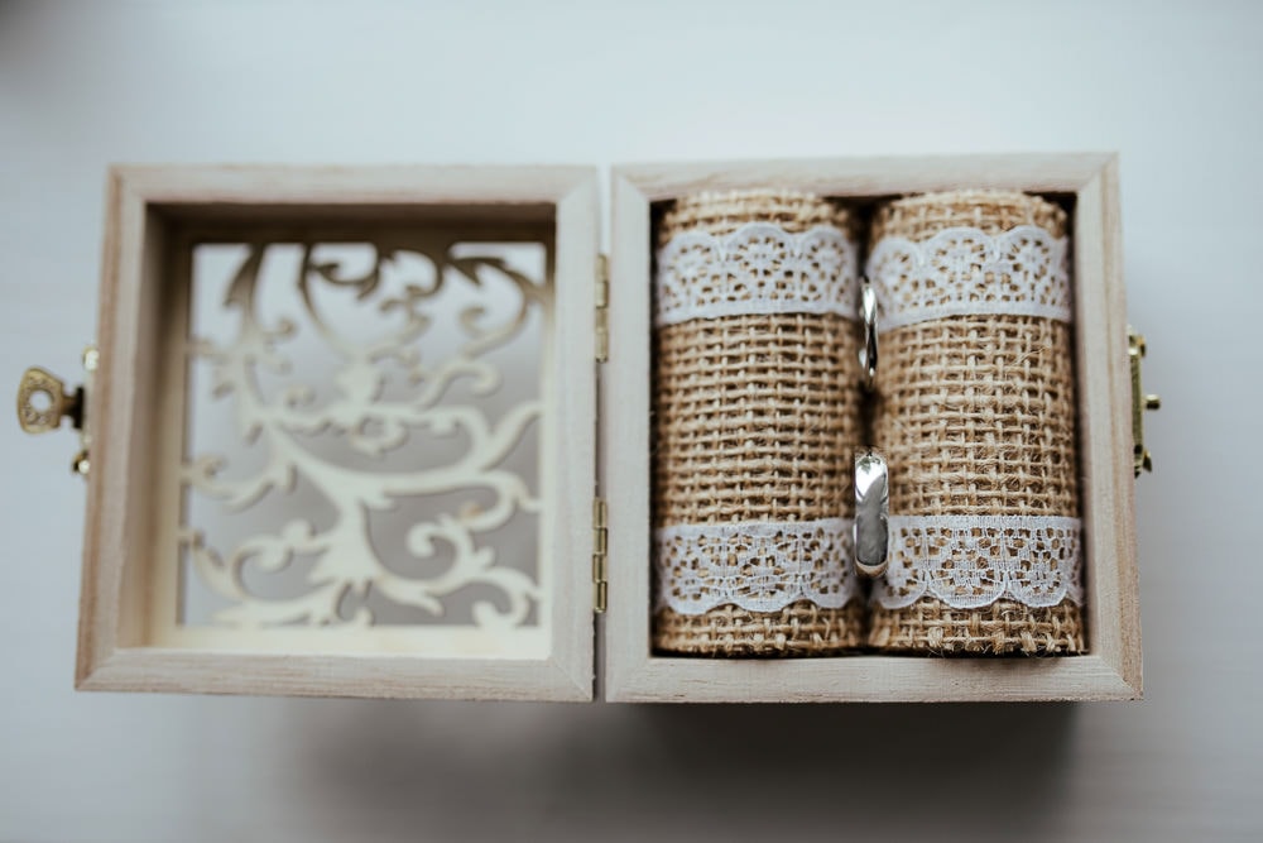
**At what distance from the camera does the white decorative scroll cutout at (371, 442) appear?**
Approximately 33.7cm.

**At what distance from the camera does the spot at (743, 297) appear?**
Approximately 29.1cm.

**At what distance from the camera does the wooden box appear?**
Approximately 32.3cm.

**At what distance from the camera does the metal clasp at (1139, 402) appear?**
Approximately 30.0cm.

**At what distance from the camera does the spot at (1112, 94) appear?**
Approximately 34.5cm.

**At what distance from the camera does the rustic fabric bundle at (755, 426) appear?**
Approximately 28.9cm.

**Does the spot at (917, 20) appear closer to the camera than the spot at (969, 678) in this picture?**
Nope.

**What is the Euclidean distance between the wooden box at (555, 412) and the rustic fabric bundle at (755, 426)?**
Approximately 4.9cm.

